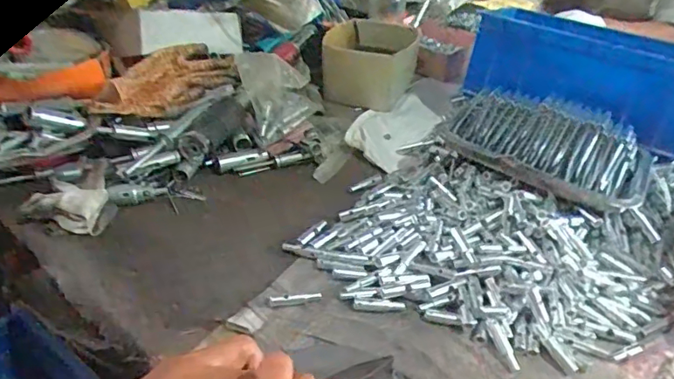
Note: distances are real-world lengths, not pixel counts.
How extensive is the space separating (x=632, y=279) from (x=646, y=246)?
0.072 metres

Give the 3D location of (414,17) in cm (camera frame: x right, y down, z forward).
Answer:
(15.6, -34.7, 105.5)

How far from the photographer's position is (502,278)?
0.535 meters

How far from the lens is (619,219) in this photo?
0.619 metres

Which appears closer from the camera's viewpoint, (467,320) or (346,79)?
(467,320)

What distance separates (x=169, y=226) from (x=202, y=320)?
154mm

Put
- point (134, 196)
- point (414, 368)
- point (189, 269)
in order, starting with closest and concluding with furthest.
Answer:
point (414, 368) < point (189, 269) < point (134, 196)

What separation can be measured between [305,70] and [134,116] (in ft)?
0.931

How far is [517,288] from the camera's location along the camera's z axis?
1.715 ft

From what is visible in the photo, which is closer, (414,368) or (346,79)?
(414,368)

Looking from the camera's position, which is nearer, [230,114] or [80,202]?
[80,202]

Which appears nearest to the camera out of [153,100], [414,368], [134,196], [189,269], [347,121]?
[414,368]

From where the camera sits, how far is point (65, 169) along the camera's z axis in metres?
0.615

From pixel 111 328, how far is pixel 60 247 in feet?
0.426

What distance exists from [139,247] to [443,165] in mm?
381

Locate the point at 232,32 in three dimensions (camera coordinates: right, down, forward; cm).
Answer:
(-15.5, -23.2, 77.5)

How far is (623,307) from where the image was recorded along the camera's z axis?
0.529 meters

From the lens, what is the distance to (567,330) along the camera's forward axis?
0.507 m

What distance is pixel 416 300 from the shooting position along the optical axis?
1.719 feet

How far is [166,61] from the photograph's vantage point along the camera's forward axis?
0.691 metres

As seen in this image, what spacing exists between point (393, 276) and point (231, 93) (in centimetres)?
33.8

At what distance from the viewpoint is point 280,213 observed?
2.086ft

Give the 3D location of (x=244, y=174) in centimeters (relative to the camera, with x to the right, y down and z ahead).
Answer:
(-12.1, -2.0, 68.6)
